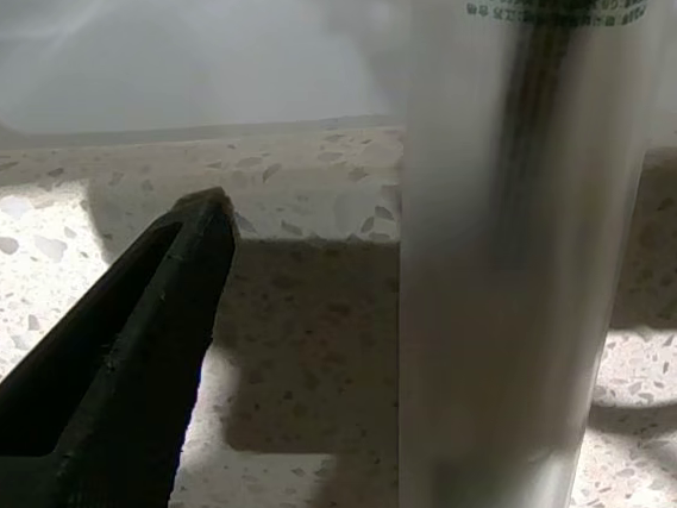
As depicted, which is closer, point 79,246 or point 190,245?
point 190,245

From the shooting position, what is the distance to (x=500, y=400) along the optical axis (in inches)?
5.56

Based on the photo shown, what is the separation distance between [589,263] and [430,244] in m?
0.026

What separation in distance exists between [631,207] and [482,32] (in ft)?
0.135

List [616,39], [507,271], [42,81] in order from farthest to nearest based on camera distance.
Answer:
[42,81] > [507,271] > [616,39]

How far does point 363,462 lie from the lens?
171 millimetres

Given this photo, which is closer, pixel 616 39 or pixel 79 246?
pixel 616 39

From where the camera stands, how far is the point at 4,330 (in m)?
0.155

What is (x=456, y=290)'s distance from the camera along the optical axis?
0.427 feet

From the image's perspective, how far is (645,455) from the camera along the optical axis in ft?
0.536

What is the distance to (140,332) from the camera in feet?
0.303

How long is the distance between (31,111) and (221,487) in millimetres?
89

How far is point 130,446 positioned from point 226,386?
0.072 m

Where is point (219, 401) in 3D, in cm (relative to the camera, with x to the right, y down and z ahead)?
(-2.3, 3.0, 16.2)

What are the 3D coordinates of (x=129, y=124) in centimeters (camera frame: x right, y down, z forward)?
(-3.6, -2.3, 14.3)

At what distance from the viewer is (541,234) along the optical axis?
0.385 ft

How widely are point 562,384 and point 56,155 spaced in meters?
0.097

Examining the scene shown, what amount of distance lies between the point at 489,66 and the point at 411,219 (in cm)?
3.3

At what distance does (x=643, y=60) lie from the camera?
10.1cm

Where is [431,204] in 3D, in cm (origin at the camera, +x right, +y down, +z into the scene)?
(1.5, -0.8, 12.4)

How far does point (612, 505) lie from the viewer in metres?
0.175

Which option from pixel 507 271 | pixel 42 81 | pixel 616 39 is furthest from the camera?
pixel 42 81
